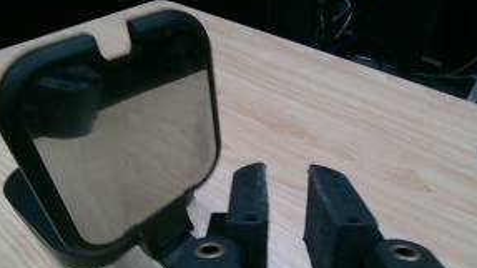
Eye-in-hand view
Measured across, the lid comes to 74 millimetres.
The camera sees the lid at a depth of 121 millimetres.
